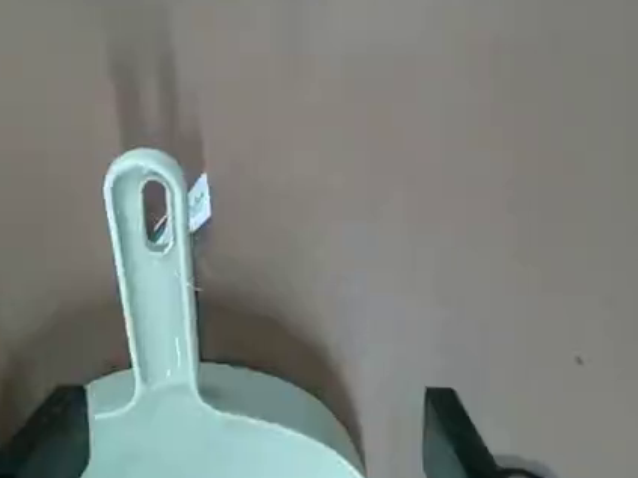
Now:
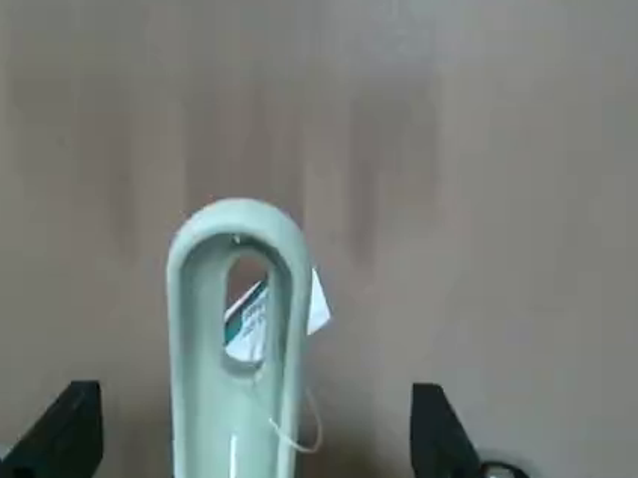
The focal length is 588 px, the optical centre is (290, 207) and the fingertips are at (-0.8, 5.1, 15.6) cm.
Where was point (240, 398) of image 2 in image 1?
[156, 264]
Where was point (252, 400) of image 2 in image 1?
[163, 264]
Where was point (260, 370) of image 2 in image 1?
[168, 246]
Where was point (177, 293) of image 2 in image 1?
[111, 206]
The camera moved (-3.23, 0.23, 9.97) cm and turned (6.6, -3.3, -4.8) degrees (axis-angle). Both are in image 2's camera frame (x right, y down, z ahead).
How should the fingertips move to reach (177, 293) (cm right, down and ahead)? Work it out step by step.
In image 1: (111, 206)
Lens distortion: small
Without the rotation = (111, 206) rotated by (-6.6, 3.3, 4.8) degrees = (144, 260)
Disparity in x = 144 - 177 = -33 px
Pixels from centre = 144 - 290 = -146 px
Depth = (focal length * move right - pixels from centre * move ahead) / disparity = (588 * (-3.23) - (-146) * 9.97) / (-33) = (-1899.24 - (-1455.62)) / (-33) = -443.62 / (-33) = 13.4 cm
Right of the camera = (x - centre x) * depth / focal length = (177 - 290) * 13.4 / 588 = -2.6 cm
Down from the camera = (y - centre y) * depth / focal length = (293 - 207) * 13.4 / 588 = 2.0 cm
From the fingertips = (right, down, depth) - fingertips = (-2.6, 2.0, 13.4) - (-0.8, 5.1, 15.6) = (-1.8, -3.1, -2.2) cm
Between the fingers? no
